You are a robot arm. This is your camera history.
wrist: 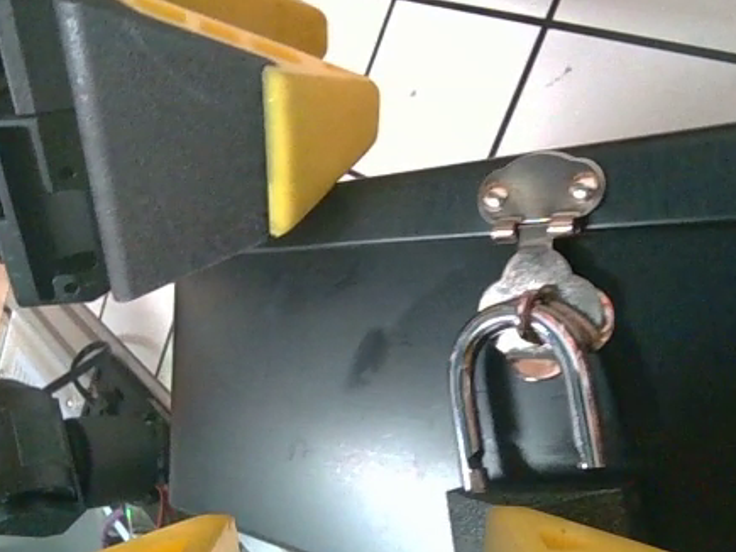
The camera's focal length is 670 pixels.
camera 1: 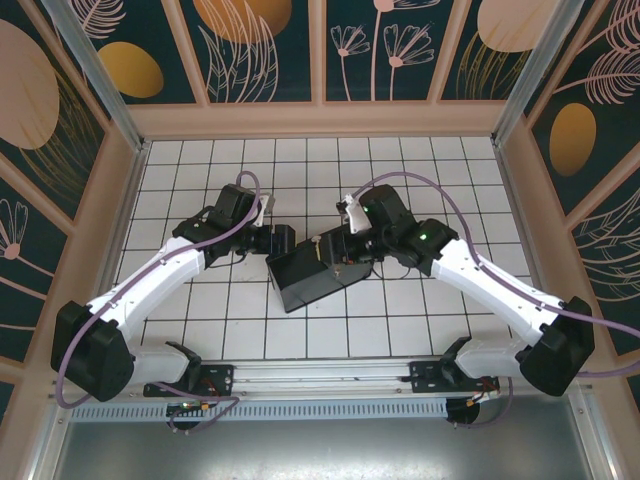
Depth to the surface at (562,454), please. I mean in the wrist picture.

11.1cm

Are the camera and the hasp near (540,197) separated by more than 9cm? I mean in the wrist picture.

Yes

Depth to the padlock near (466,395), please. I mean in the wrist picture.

11.8cm

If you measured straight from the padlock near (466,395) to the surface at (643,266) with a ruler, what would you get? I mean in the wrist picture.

3.6cm

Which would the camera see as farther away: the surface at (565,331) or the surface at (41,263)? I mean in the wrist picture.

The surface at (41,263)

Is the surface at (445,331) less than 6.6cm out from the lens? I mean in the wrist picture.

No

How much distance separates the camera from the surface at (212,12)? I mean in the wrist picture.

20.4cm

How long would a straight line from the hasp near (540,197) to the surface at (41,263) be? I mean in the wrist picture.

10.0cm

